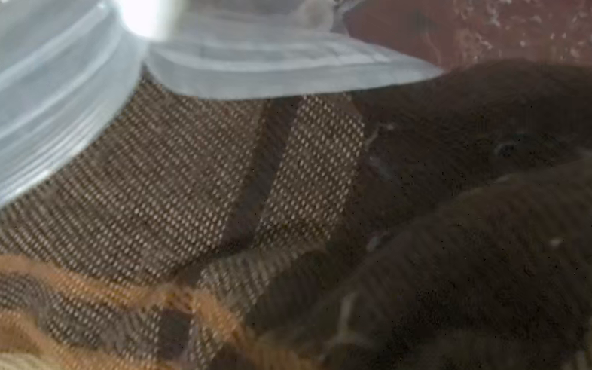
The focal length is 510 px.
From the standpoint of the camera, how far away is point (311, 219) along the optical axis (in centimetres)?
14.4

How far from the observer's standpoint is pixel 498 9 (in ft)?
0.628

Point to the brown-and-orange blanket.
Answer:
(518, 256)

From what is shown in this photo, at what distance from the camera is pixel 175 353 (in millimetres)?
137

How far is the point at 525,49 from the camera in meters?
0.187

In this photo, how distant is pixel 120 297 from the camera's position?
144 mm

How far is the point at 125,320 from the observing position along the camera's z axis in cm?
14.2
